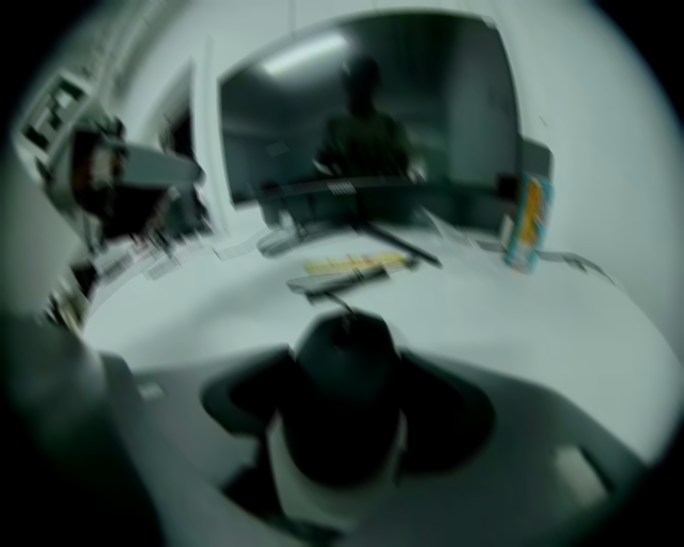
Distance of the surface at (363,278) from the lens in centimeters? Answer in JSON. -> {"estimate_cm": 19.5}
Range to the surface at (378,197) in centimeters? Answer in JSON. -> {"estimate_cm": 35.0}
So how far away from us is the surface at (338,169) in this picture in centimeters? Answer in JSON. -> {"estimate_cm": 25.3}
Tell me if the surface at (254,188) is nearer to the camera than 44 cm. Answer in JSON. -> {"estimate": true}
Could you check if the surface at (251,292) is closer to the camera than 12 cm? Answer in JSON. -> {"estimate": false}
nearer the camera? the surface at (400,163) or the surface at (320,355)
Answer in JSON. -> {"estimate": "surface at (320,355)"}
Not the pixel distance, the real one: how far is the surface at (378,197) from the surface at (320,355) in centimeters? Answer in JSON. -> {"estimate_cm": 35.3}
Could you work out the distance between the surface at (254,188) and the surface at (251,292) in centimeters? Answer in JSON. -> {"estimate_cm": 25.8}
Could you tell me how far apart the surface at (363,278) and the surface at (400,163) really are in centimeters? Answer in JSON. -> {"estimate_cm": 19.2}
